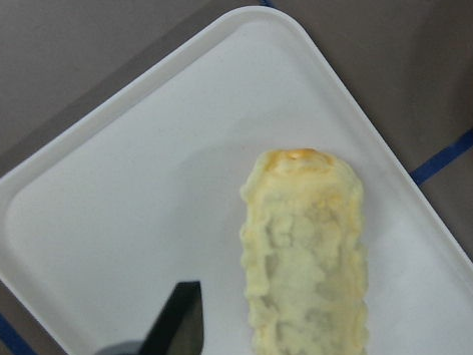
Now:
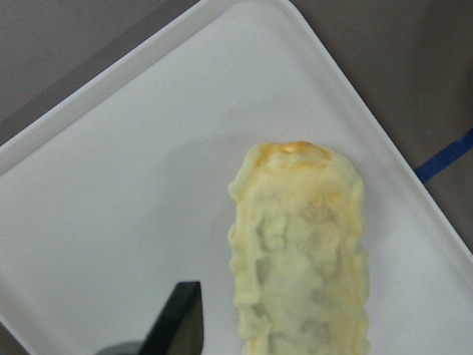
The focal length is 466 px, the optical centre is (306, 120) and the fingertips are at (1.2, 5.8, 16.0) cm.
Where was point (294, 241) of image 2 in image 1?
[300, 238]
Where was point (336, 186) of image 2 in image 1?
[337, 188]
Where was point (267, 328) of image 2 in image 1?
[275, 317]
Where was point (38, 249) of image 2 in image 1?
[65, 247]
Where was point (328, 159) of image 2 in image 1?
[330, 165]
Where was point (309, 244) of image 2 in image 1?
[313, 241]
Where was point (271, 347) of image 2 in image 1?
[278, 334]
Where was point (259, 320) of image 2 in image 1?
[267, 310]
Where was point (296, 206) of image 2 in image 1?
[301, 207]
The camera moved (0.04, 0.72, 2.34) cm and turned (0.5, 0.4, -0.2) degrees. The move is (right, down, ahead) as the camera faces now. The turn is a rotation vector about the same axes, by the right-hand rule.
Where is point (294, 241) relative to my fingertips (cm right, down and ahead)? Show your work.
Match in image 1: (300, 238)
Lens distortion: small
With the camera's turn undone = (300, 238) rotated by (-0.5, -0.4, 0.2) degrees = (296, 242)
Parallax in x = 296 - 294 = 2 px, too small to triangulate
Estimated depth ~ 22.1 cm
Right of the camera = (x - centre x) * depth / focal length = (294 - 306) * 22.1 / 466 = -0.6 cm
Down from the camera = (y - centre y) * depth / focal length = (241 - 120) * 22.1 / 466 = 5.7 cm
From the fingertips = (right, down, depth) - fingertips = (-0.6, 5.7, 22.1) - (1.2, 5.8, 16.0) = (-1.8, -0.1, 6.1) cm
Would the fingertips close on that exact spot? no
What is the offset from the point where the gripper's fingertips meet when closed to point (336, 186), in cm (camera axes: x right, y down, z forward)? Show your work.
Match in image 1: (337, 188)
Lens distortion: small
With the camera's turn undone = (337, 188) rotated by (-0.5, -0.4, 0.2) degrees = (334, 192)
Parallax in y = 192 - 186 = 6 px, too small to triangulate
Estimated depth ~ 22.5 cm
Right of the camera = (x - centre x) * depth / focal length = (336 - 306) * 22.5 / 466 = 1.4 cm
Down from the camera = (y - centre y) * depth / focal length = (186 - 120) * 22.5 / 466 = 3.2 cm
From the fingertips = (right, down, depth) - fingertips = (1.4, 3.2, 22.5) - (1.2, 5.8, 16.0) = (0.2, -2.6, 6.5) cm
Would the fingertips close on that exact spot? no
